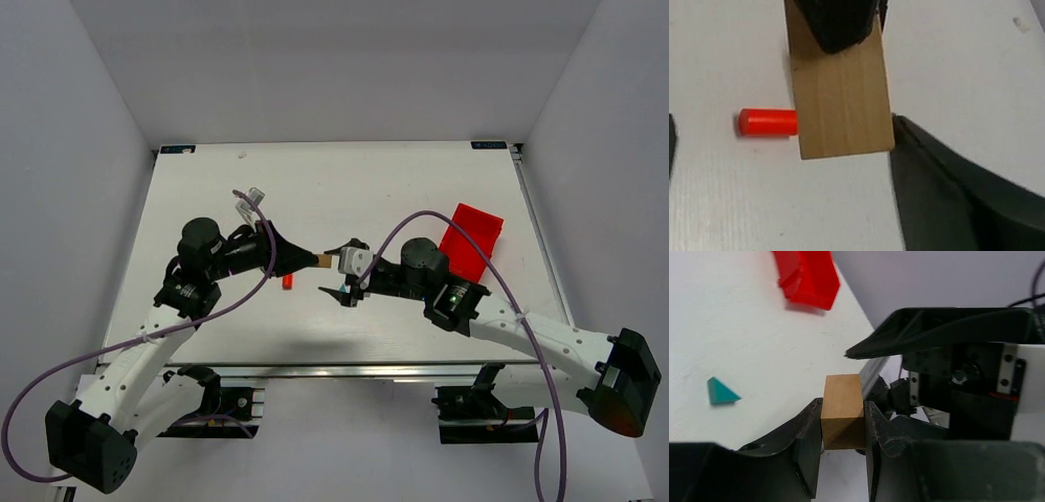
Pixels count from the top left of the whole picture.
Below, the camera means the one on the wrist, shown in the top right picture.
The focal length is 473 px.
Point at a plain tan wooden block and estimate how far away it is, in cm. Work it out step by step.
Position in the image: (838, 94)
Edges: (791, 73), (884, 63)
Span in pixels = √((884 − 791)² + (73 − 63)²) = 94 px
Real span ≈ 2.4 cm
Distance from the camera = focal length × real span ÷ span in pixels = 473 × 2.4 ÷ 94 = 12.1 cm
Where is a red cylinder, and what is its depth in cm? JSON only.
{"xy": [766, 121], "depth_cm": 41.3}
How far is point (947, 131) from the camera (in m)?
0.531
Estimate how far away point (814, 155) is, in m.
0.119
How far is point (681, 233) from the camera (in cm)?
35.9
